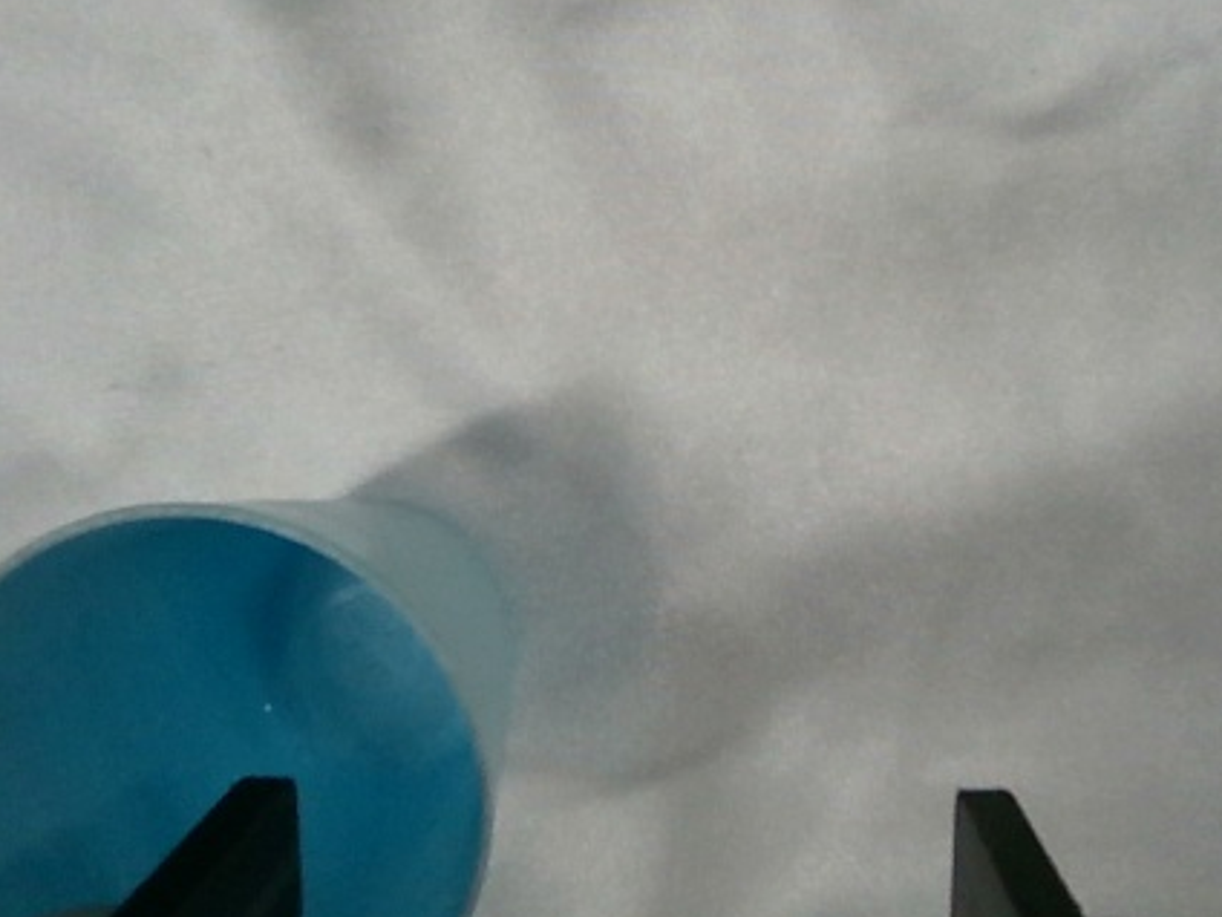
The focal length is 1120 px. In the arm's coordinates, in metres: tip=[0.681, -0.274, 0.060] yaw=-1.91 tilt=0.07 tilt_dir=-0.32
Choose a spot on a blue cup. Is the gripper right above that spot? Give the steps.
Blue cup: at (154, 656)
Where the gripper would land: (646, 730)
Error right in the picture ≈ -0.080 m
Error up in the picture ≈ 0.023 m
Picture right, in the arm's axes = (cos(yaw), sin(yaw)) = (cos(-1.91), sin(-1.91)) = (-0.333, -0.943)
Picture up, in the arm's axes = (-sin(yaw), cos(yaw)) = (0.943, -0.333)
Move = error right * picture right + error up * picture up = -0.080 * (-0.333, -0.943) + 0.023 * (0.943, -0.333) = (0.048, 0.068) m
Goal = tip + move = (0.681, -0.274) + (0.048, 0.068) = (0.729, -0.206) m
Distance to move = sqrt(0.048^2 + 0.068^2) = 0.083 m
Lined up (within 0.02 m)? 0.083 >= 0.02, so no
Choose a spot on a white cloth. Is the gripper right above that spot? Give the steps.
White cloth: at (955, 203)
Where the gripper would land: (646, 730)
Error right in the picture ≈ 0.062 m
Error up in the picture ≈ 0.101 m
Picture right, in the arm's axes = (cos(yaw), sin(yaw)) = (cos(-1.91), sin(-1.91)) = (-0.333, -0.943)
Picture up, in the arm's axes = (-sin(yaw), cos(yaw)) = (0.943, -0.333)
Move = error right * picture right + error up * picture up = 0.062 * (-0.333, -0.943) + 0.101 * (0.943, -0.333) = (0.075, -0.092) m
Goal = tip + move = (0.681, -0.274) + (0.075, -0.092) = (0.756, -0.366) m
Distance to move = sqrt(0.075^2 + (-0.092)^2) = 0.119 m
Lined up (within 0.02 m)? 0.119 >= 0.02, so no
